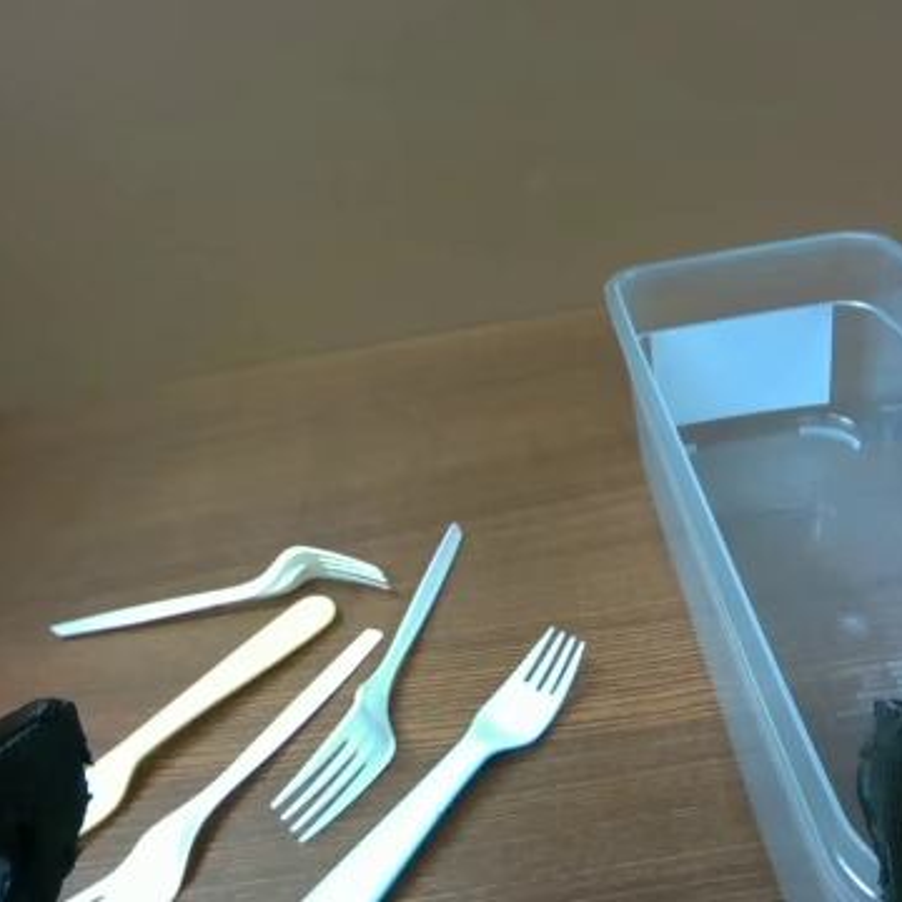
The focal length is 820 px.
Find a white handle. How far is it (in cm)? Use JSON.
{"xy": [306, 617], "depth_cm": 36.9}
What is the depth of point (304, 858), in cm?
27.2
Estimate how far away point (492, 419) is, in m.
0.494
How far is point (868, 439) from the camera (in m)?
0.405
